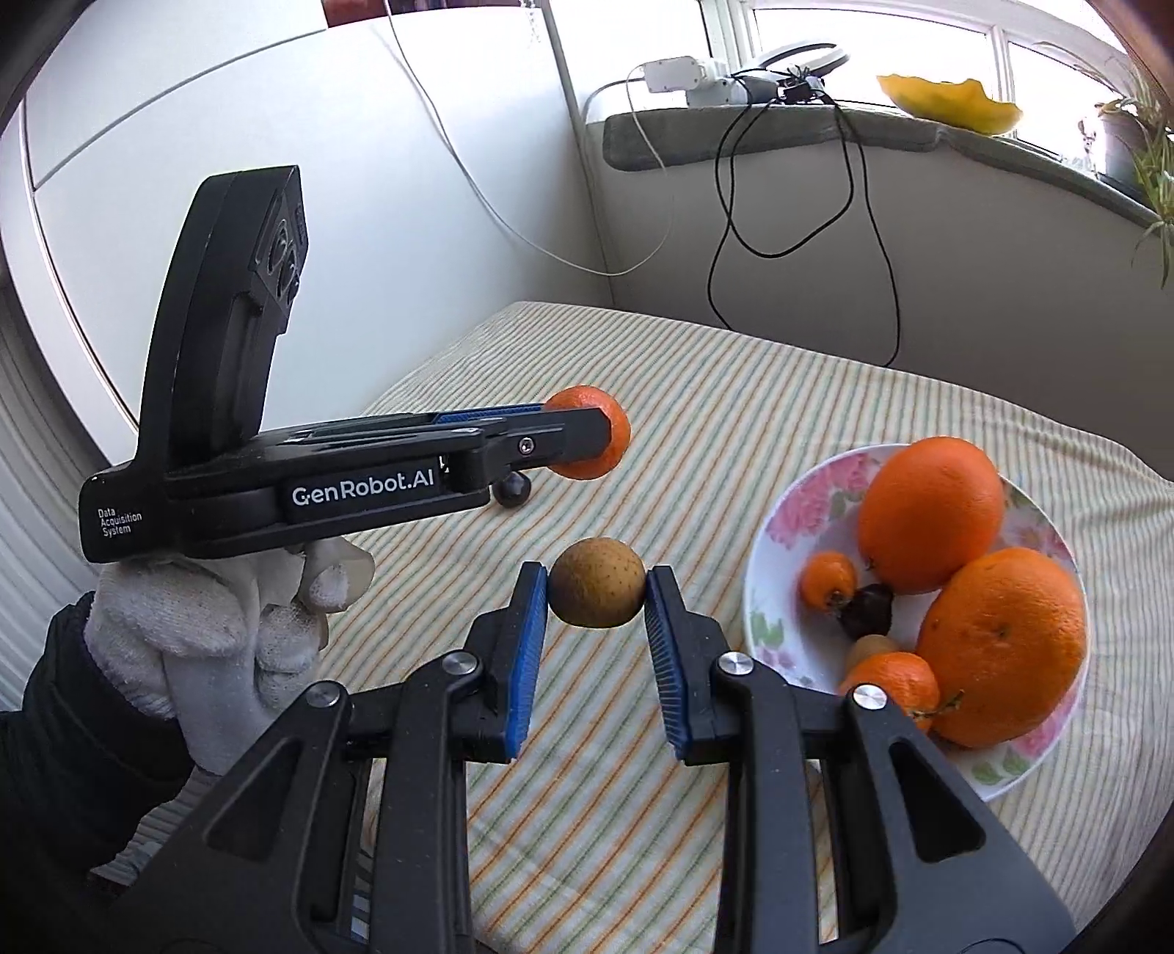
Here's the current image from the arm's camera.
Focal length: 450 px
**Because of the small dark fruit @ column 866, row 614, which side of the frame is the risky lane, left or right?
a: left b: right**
b

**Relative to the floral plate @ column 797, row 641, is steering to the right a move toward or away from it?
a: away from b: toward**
b

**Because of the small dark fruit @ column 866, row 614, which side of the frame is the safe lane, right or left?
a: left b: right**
a

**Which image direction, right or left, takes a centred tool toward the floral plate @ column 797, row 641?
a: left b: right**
b

